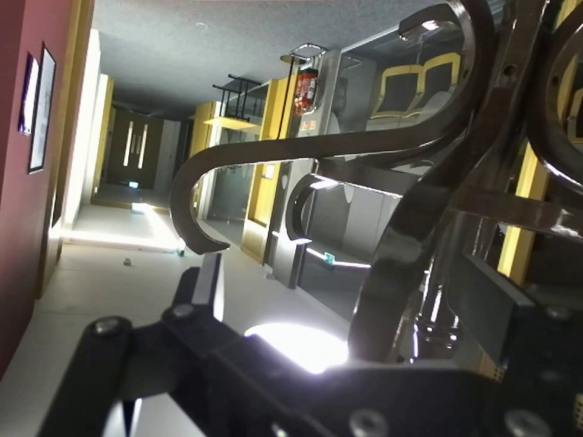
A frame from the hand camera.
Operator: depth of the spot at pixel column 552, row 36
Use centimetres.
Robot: 34.2
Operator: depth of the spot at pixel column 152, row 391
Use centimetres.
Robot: 10.9
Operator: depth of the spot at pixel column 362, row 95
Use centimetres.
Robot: 496.9
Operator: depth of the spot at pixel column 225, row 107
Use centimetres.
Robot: 708.0
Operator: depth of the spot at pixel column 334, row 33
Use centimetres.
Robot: 454.2
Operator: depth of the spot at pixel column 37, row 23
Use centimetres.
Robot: 186.9
